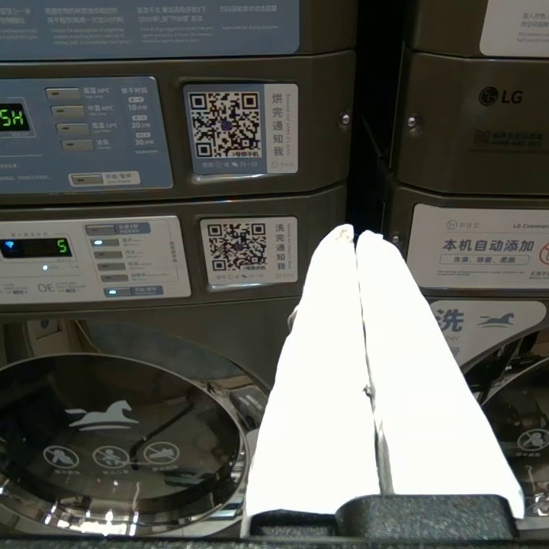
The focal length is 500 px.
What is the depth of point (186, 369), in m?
0.660
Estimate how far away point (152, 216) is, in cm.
50.4
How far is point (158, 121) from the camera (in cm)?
44.4
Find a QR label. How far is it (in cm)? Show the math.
Position in the image: (249, 245)
Edges: (205, 254), (296, 249)
Span in the image = sqrt((296 - 205)^2 + (254 - 249)^2) = 91 px
Actual span: about 10.0 cm
Distance = focal length * actual span / span in the image = 500 * 10.0 / 91 = 54.9 cm
